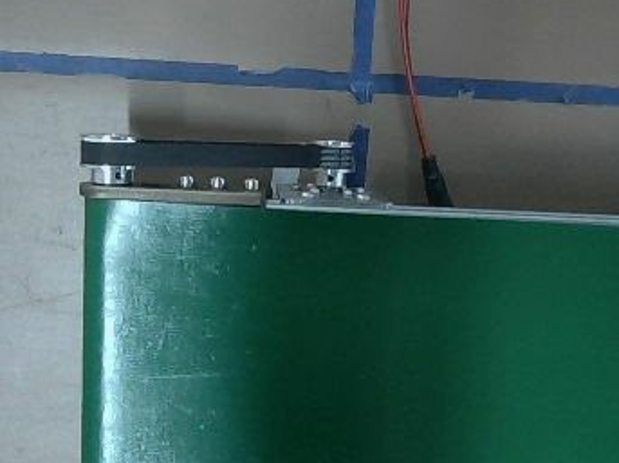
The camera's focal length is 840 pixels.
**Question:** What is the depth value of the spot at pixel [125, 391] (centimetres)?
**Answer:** 36.7

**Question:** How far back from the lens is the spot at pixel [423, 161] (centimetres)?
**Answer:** 43.1

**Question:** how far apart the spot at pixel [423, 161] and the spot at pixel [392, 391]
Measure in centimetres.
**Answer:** 12.2

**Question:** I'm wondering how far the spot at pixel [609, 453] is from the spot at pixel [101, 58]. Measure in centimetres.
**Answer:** 30.3

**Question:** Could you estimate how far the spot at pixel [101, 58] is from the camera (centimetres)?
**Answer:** 41.2

